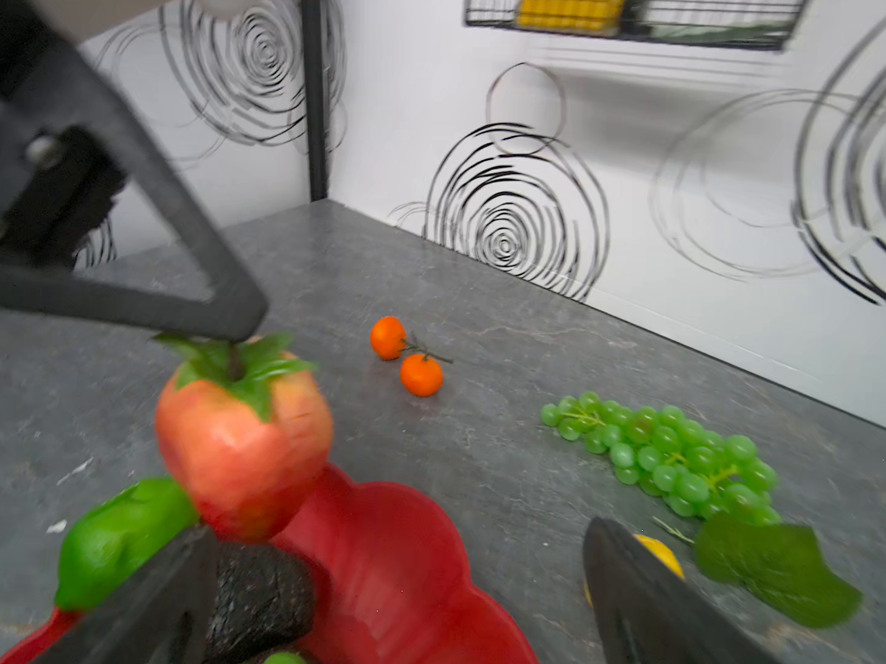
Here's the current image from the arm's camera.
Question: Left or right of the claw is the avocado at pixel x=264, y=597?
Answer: left

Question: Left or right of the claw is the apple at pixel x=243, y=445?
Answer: left

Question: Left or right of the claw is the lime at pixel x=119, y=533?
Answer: left

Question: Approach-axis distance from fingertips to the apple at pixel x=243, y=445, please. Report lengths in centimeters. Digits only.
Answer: 2.4

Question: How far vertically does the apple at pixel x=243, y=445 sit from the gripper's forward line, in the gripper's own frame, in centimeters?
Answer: up 0.5

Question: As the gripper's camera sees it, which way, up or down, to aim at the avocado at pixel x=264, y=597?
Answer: down

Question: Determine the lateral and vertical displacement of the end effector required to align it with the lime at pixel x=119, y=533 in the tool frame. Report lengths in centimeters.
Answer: left 13.2 and down 9.1

